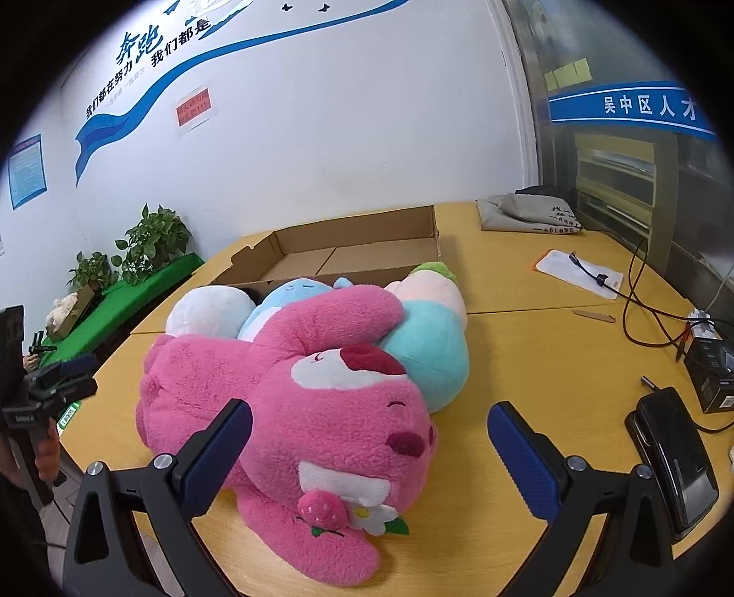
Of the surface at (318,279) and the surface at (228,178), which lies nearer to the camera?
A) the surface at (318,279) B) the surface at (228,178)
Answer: A
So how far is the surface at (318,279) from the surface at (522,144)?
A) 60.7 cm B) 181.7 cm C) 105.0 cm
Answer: C
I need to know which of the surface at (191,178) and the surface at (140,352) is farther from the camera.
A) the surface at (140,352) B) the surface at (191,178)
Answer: B
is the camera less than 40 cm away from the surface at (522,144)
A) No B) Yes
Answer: A
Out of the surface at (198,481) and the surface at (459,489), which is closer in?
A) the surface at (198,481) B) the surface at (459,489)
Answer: A
